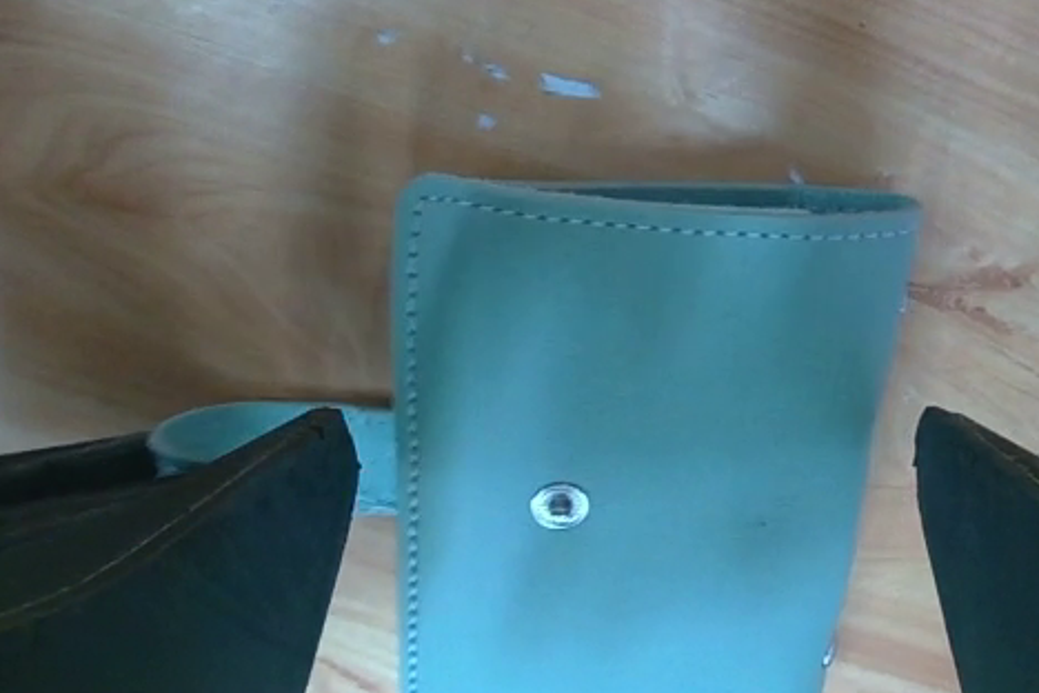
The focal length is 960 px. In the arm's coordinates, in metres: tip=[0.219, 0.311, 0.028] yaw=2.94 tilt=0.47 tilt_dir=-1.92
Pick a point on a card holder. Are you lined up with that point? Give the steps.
Card holder: at (647, 329)
Where the gripper would land: (630, 437)
Gap right in the picture ≈ 0.003 m
Gap up in the picture ≈ 0.020 m
Picture right, in the arm's axes = (cos(yaw), sin(yaw)) = (cos(2.94), sin(2.94)) = (-0.980, 0.200)
Picture up, in the arm's axes = (-sin(yaw), cos(yaw)) = (-0.200, -0.980)
Move = gap right × picture right + gap up × picture up = 0.003 × (-0.980, 0.200) + 0.020 × (-0.200, -0.980) = (-0.007, -0.019) m
New position = tip + move = (0.219, 0.311) + (-0.007, -0.019) = (0.212, 0.292) m
Length of the move = √((-0.007)² + (-0.019)²) = 0.02025 m
Lined up (within 0.02 m)? 0.02025 ≥ 0.02, so no
